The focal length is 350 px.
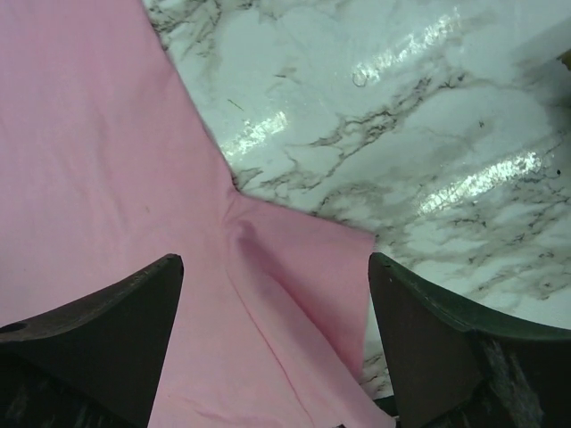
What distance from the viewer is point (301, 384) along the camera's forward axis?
0.289 m

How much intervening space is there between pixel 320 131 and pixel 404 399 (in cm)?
17.0

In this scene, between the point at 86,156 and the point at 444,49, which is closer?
the point at 444,49

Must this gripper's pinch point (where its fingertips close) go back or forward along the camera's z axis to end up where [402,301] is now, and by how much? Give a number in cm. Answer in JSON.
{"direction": "back", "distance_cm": 4.4}

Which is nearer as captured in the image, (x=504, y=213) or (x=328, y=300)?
(x=504, y=213)

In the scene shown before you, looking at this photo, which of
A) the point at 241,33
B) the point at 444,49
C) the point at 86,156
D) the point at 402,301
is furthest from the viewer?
the point at 86,156

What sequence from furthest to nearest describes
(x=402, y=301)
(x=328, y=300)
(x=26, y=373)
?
(x=328, y=300) → (x=402, y=301) → (x=26, y=373)

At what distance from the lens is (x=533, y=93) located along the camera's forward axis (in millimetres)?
199

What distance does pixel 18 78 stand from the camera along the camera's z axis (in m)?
0.276

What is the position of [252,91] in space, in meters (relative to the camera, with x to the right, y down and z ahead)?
(-0.024, -0.084, 0.236)

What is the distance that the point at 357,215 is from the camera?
243 millimetres

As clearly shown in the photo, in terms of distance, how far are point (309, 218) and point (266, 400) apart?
0.173m

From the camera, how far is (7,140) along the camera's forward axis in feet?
0.966

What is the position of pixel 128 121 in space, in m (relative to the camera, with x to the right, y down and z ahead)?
(-0.120, -0.071, 0.263)

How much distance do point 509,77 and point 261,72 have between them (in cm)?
15.0

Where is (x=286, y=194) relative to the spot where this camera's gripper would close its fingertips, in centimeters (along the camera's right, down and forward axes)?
(0.5, -3.5, 10.1)

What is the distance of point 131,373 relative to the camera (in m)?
0.100

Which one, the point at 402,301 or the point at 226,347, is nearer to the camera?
the point at 402,301

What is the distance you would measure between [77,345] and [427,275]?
0.725 ft

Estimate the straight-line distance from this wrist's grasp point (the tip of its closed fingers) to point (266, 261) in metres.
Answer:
0.118

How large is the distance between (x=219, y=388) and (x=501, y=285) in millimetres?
247

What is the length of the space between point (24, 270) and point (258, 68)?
0.970 ft

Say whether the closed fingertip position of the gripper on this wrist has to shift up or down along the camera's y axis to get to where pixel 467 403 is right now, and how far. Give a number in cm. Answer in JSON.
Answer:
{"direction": "down", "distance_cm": 1.8}

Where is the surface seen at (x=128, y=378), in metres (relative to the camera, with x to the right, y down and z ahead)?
(-0.045, 0.046, 0.098)

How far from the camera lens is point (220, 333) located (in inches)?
11.68

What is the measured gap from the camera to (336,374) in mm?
256

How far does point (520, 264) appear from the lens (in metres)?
0.227
